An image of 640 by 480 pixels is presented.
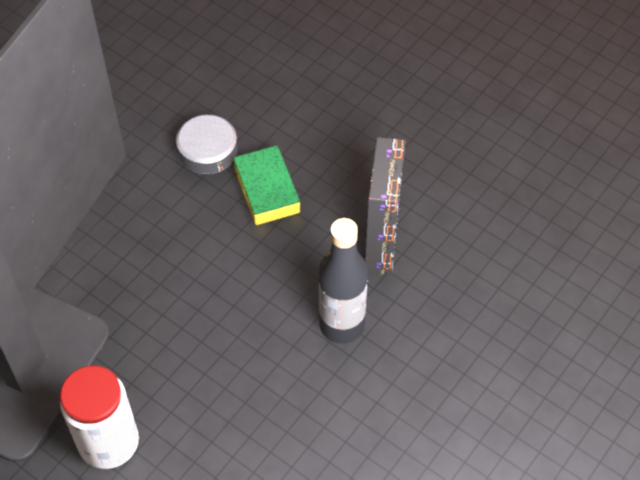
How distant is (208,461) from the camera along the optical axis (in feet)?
5.130

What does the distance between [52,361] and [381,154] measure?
0.499 meters

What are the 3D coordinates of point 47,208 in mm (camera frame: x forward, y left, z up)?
(1528, 330, 38)

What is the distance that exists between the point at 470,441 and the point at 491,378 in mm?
93

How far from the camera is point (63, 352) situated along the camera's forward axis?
5.358 ft

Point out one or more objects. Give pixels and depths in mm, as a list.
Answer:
- can (207, 144): 1778 mm
- box (384, 205): 1562 mm

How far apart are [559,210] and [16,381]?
30.20 inches

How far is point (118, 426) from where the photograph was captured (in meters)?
1.478

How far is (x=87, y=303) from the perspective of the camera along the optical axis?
1.683m

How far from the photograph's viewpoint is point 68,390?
57.32 inches

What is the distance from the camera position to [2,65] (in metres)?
1.307

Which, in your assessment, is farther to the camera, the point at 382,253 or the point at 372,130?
the point at 372,130

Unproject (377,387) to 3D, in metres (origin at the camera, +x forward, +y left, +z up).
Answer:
(1.616, -0.074, -0.189)

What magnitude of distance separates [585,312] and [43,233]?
2.328 ft

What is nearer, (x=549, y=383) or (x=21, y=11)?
(x=549, y=383)

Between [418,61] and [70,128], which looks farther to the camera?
[418,61]

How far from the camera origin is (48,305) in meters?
1.670

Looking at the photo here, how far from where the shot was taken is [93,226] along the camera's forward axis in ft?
5.733
